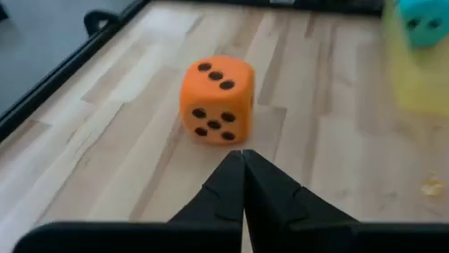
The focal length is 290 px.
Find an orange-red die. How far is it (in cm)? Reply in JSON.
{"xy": [217, 90], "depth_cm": 31.3}
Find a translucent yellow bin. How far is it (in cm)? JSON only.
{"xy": [439, 83], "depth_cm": 33.3}
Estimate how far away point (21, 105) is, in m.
0.422
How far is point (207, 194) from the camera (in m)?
0.070
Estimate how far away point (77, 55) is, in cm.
50.6
